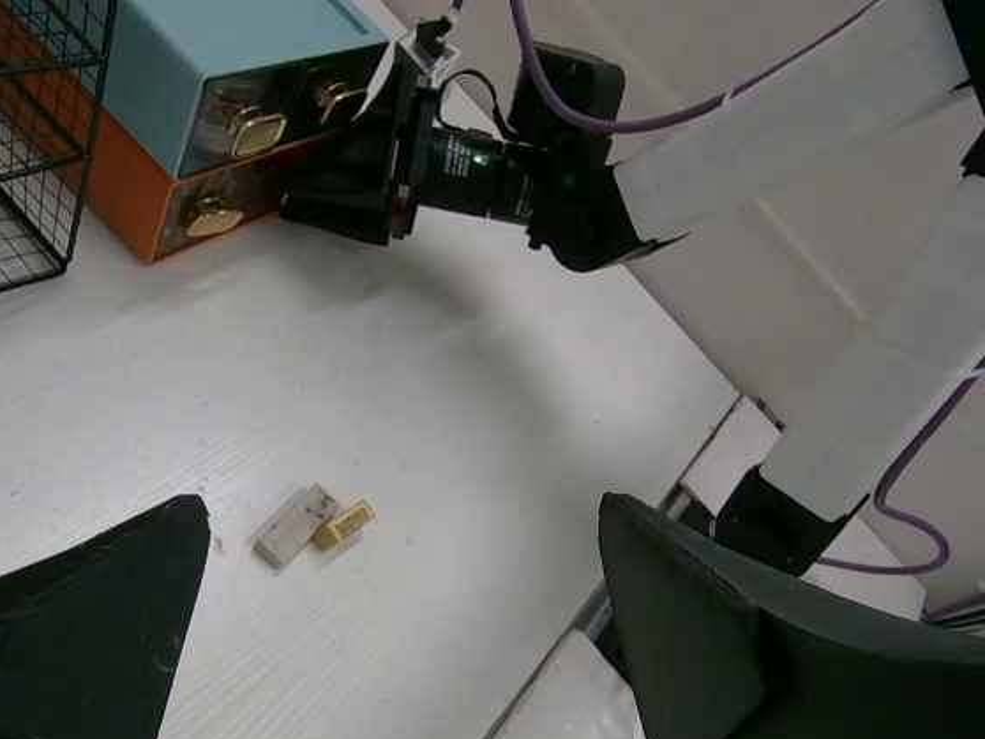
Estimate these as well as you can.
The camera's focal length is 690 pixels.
Identify whether the small teal drawer box located at [214, 80] is left or right of the gripper in the image.
left
Determine the axial distance between the fingertips and the small teal drawer box located at [214, 80].
0.278 meters
